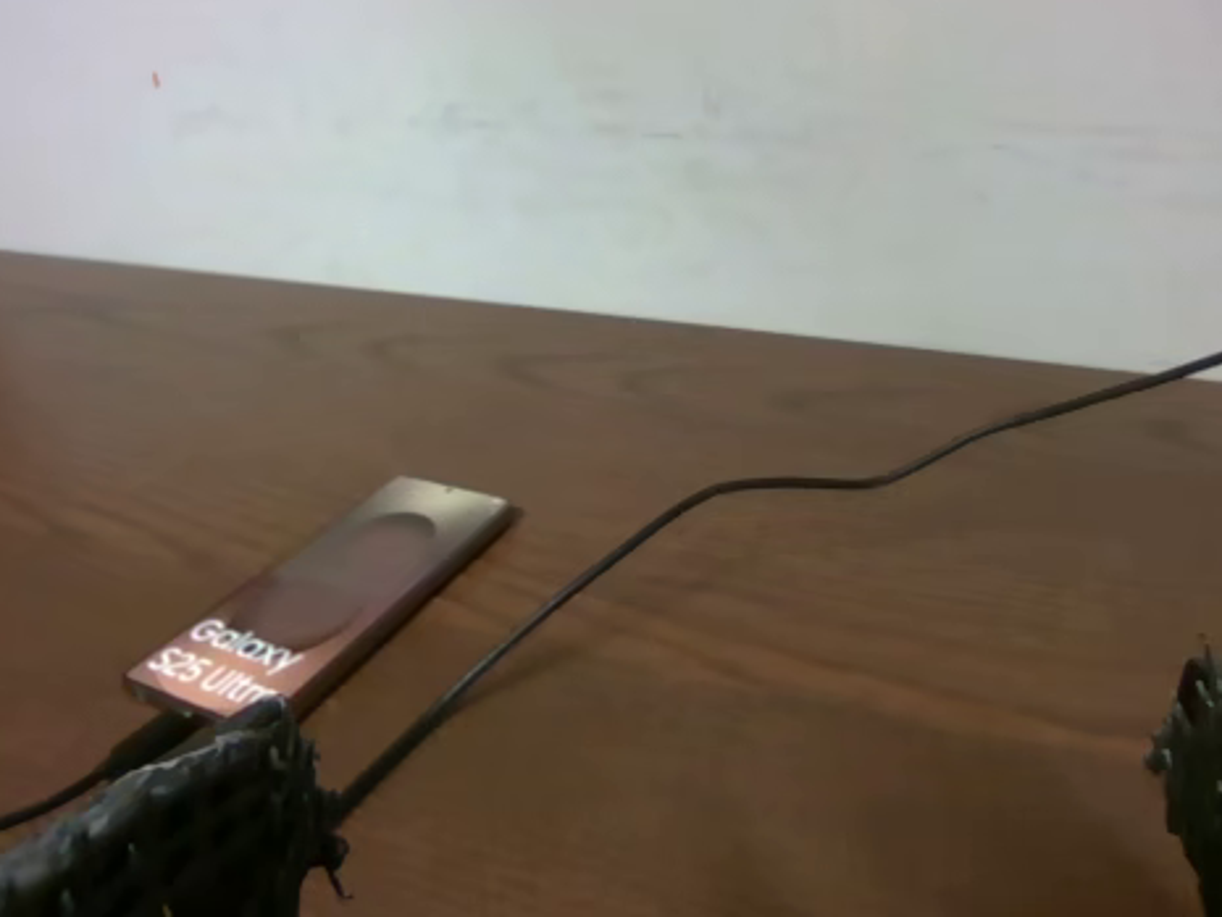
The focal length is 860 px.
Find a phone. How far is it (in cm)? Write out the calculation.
Pixel: (308, 618)
Edges: (190, 713), (479, 494)
Apparent size = √((479 − 190)² + (713 − 494)²) = 363 px
True size ≈ 15.5 cm
Distance from the camera = focal length × true size ÷ apparent size = 860 × 15.5 ÷ 363 = 36.7 cm
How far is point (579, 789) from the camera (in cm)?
29.0
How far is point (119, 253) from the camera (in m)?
0.788
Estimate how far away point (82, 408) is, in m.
0.539
